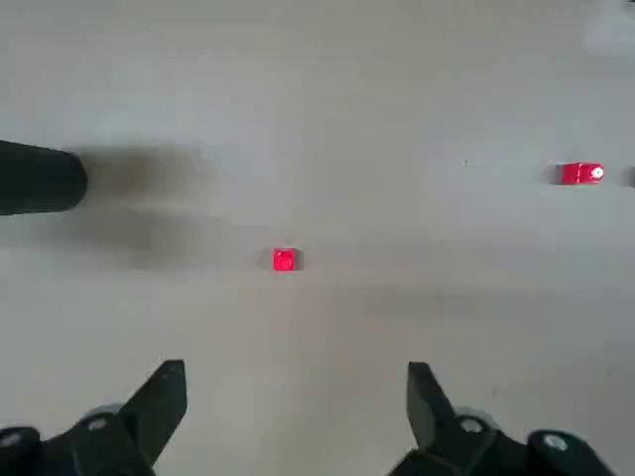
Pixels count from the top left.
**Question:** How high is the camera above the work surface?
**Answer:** Around 0.621 m.

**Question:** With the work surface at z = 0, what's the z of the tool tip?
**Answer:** Around 0.472 m.

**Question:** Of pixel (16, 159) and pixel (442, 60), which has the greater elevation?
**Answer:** Pixel (16, 159).

